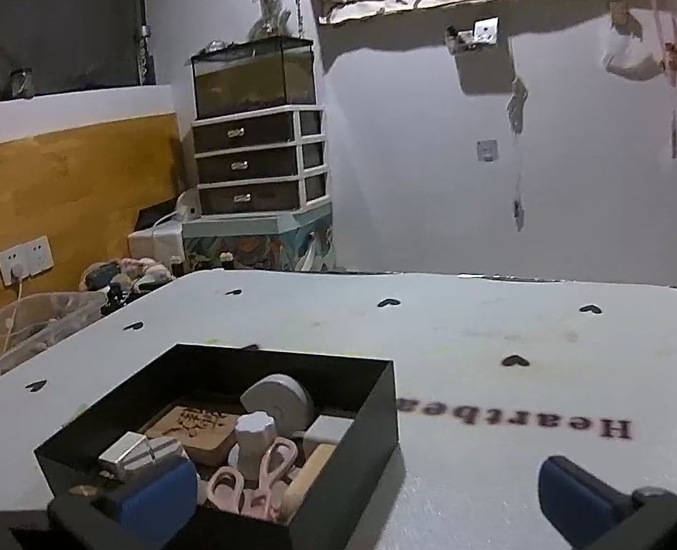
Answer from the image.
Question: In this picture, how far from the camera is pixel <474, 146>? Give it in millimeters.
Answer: 1361

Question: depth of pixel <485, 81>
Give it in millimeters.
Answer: 1294

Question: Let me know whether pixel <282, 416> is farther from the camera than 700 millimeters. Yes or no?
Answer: No

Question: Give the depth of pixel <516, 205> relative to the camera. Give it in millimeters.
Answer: 1353

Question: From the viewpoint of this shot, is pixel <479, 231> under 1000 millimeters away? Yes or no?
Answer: No

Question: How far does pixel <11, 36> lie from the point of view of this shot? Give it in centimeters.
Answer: 114.3

